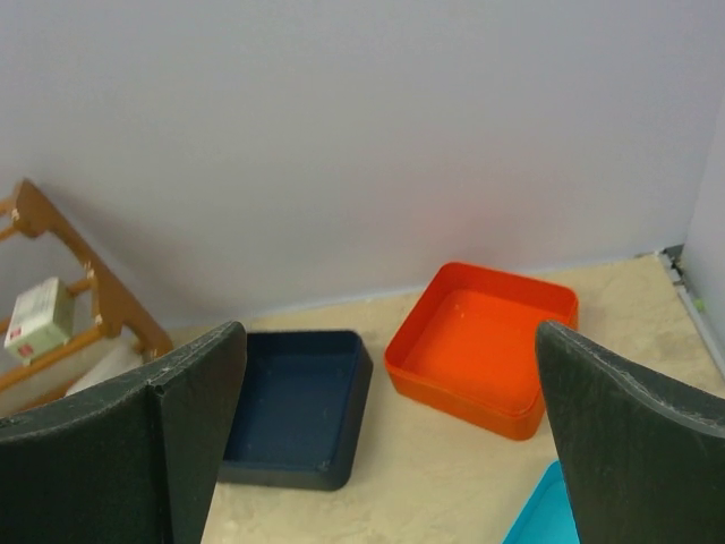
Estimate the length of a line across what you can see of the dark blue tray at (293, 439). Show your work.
Real size ≈ 19.6 cm
Edges: (282, 486), (315, 331)
Apparent size = √((315 - 282)² + (486 - 331)²) = 158 px
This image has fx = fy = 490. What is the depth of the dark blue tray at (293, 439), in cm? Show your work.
Distance from the camera = focal length × real size / apparent size = 490 × 19.6 / 158 = 60.8 cm
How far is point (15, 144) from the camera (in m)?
0.56
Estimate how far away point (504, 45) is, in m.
0.49
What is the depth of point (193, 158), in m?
0.57
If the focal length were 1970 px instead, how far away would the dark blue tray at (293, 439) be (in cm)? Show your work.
Distance from the camera = focal length × real size / apparent size = 1970 × 19.6 / 158 = 244.4 cm
